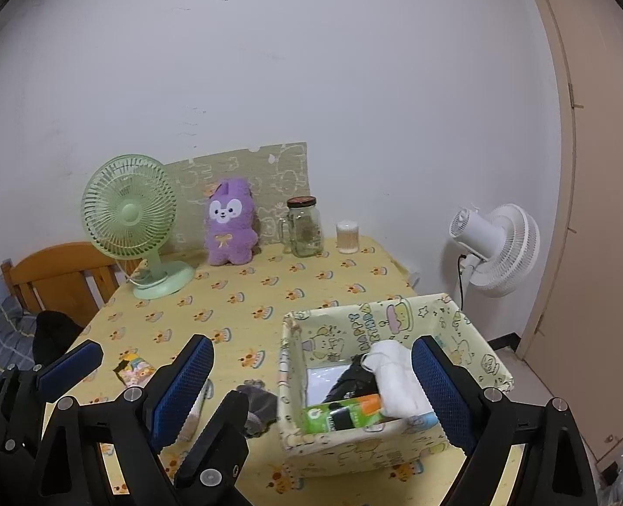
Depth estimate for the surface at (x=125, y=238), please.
It's about 0.445 metres away.
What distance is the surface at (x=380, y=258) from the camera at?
0.630 metres or so.
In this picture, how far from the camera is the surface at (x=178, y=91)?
I'd say 0.581 metres.
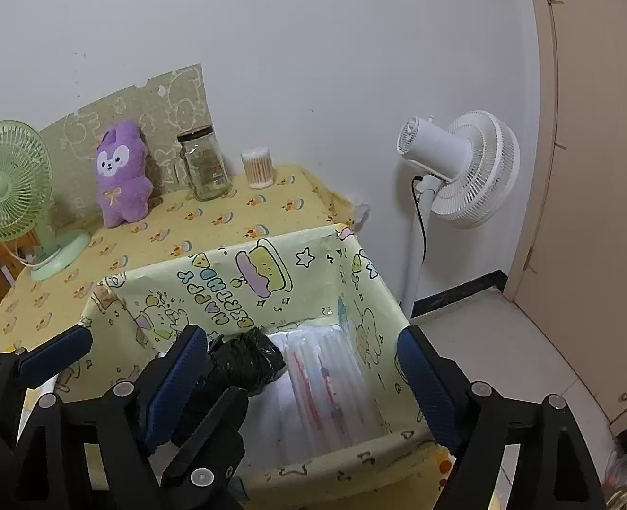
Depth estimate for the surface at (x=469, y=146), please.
It's about 0.551 metres away.
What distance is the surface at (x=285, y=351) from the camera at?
0.222 metres or so.
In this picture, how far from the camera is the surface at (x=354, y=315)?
I'd say 0.186 metres.
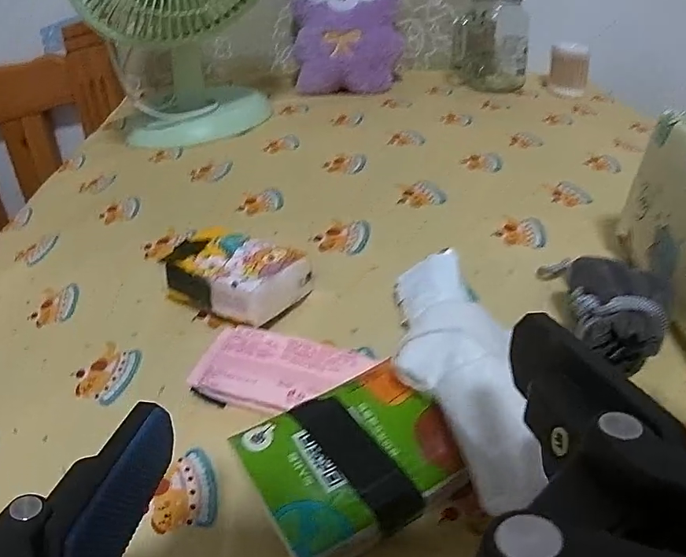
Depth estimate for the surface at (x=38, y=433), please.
It's about 0.191 metres away.
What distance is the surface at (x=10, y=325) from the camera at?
0.255 metres or so.
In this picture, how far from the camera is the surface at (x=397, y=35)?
I'd say 0.558 metres.
